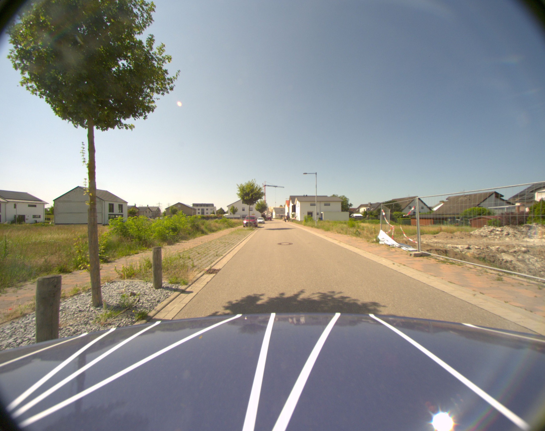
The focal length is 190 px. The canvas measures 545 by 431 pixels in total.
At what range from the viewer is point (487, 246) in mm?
9814

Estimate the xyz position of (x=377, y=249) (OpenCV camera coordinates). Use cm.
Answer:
(464, 142, 852)

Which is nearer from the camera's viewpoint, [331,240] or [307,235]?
[331,240]

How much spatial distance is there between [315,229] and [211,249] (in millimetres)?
14010

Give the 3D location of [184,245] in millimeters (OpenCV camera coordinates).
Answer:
(-4926, 1541, 10612)

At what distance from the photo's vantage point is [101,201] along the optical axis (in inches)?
1891

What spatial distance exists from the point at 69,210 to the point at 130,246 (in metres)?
60.3

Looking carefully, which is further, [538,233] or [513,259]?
[538,233]

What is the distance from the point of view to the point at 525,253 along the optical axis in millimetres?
8624

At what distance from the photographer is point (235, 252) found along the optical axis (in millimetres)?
9157

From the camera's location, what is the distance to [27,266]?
4.81 metres

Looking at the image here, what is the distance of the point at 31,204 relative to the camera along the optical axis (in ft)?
175

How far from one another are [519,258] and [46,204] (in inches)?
3626

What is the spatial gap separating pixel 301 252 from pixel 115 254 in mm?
7180

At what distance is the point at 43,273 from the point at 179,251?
432 centimetres

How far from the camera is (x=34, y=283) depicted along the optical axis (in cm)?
457

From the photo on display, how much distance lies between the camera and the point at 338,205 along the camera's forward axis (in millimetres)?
54572

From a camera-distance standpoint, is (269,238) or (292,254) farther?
(269,238)

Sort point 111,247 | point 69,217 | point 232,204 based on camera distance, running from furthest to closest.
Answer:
point 232,204, point 69,217, point 111,247

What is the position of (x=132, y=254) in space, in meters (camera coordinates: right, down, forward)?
(-5.62, 1.48, 7.63)

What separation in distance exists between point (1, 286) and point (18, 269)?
51 centimetres

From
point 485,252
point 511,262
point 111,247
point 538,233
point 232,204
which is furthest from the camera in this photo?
point 232,204

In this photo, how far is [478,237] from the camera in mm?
12489
